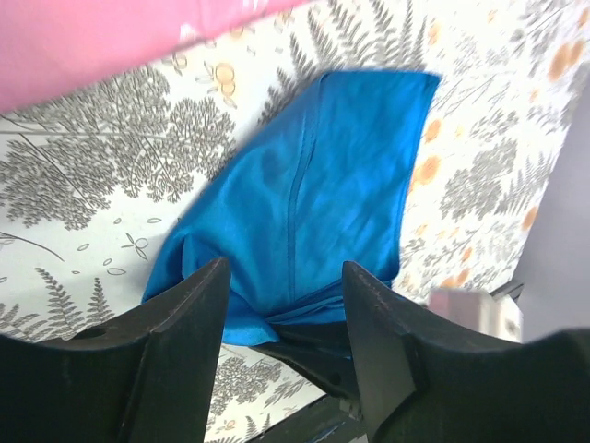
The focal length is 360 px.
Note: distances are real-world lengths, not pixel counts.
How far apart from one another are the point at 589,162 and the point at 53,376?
691 mm

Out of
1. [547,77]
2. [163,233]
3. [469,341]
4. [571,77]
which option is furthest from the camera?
[571,77]

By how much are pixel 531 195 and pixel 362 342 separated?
1.789 feet

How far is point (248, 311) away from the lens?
25.2 cm

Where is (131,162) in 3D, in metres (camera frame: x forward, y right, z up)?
(0.186, -0.081, 0.032)

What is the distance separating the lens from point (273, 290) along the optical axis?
277 mm

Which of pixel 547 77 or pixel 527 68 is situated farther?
pixel 547 77

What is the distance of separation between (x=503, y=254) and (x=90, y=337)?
0.614 metres

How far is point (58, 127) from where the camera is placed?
16.1 centimetres

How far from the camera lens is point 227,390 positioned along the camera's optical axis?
0.979ft

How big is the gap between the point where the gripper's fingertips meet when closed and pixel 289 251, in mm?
124

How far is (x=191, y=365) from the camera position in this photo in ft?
0.310

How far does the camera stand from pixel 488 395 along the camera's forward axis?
0.048 meters

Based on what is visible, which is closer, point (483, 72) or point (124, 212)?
point (124, 212)

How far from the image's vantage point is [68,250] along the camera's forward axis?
0.184 metres

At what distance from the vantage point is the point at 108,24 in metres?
0.144

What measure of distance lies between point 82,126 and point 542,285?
74.2 cm

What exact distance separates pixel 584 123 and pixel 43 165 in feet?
2.189

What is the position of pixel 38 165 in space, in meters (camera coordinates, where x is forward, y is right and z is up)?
(0.162, -0.113, 0.027)

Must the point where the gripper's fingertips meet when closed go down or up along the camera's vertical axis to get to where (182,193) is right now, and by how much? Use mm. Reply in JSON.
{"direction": "up", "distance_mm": 36}

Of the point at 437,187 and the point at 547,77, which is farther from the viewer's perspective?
the point at 547,77

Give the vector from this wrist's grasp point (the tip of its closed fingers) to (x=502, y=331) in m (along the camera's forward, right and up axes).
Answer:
(-0.010, 0.085, -0.024)

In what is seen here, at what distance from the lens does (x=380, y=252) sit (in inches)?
13.32

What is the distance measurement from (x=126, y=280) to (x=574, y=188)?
642mm

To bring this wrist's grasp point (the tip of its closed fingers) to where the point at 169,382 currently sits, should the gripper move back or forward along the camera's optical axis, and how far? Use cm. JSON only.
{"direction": "back", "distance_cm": 7.2}

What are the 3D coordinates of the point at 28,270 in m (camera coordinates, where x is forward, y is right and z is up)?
(0.176, -0.128, -0.023)

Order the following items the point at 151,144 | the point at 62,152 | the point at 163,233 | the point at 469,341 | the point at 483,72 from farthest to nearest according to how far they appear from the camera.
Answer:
the point at 483,72, the point at 163,233, the point at 151,144, the point at 62,152, the point at 469,341
